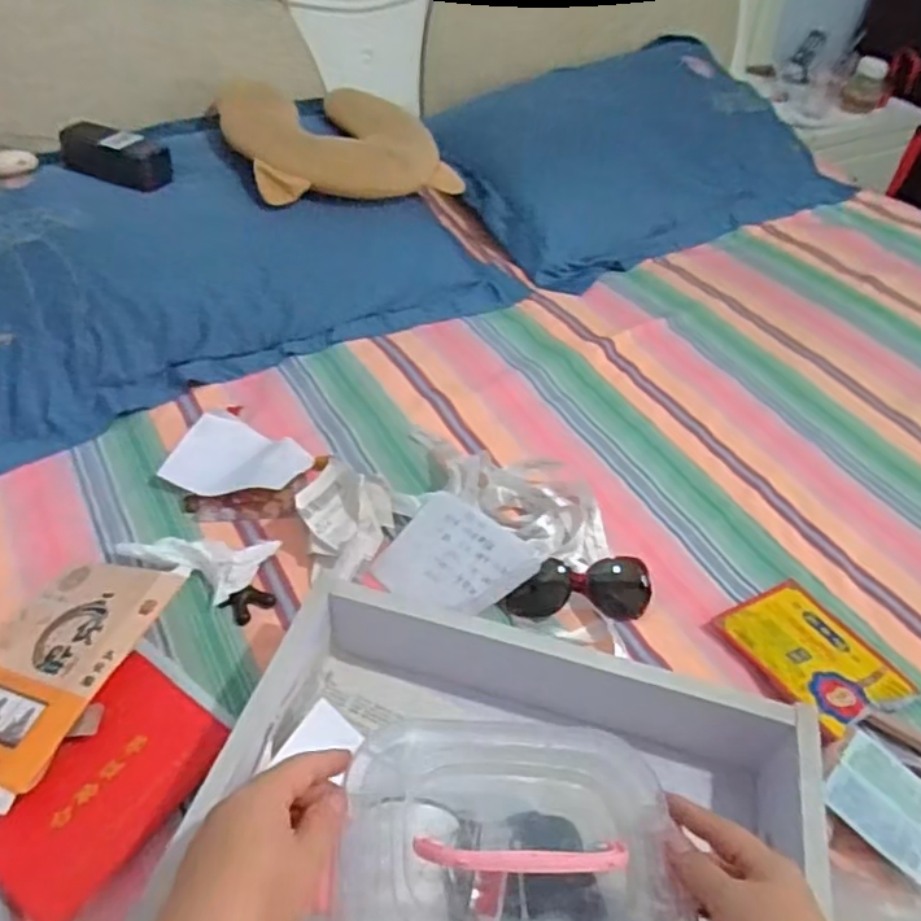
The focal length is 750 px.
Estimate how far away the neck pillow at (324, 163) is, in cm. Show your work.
Edge pixels: (217, 97), (464, 188)
True span ≈ 37.3 cm
Span in pixels = sqrt((464 - 217)^2 + (188 - 97)^2) = 263 px
Distance from the camera = focal length * true span / span in pixels = 750 * 37.3 / 263 = 106.4 cm
